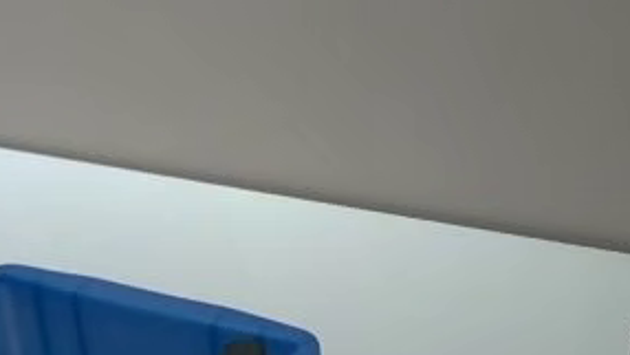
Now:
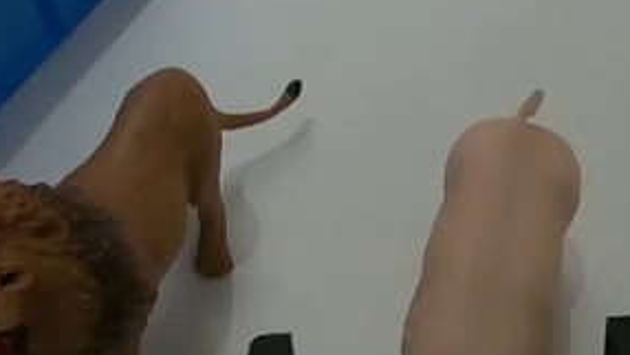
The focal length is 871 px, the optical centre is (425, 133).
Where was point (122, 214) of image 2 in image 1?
out of view
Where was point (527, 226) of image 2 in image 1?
out of view
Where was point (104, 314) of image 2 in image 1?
out of view
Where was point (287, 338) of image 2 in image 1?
out of view
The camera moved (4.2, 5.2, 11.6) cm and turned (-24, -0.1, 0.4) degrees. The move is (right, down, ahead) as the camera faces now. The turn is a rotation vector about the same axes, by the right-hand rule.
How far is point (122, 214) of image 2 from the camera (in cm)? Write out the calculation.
Match in image 1: out of view, so can't triangulate
Depth by eye ≈ 16.2 cm
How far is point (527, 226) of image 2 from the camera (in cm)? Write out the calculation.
Match in image 1: out of view, so can't triangulate
Depth by eye ≈ 17.0 cm
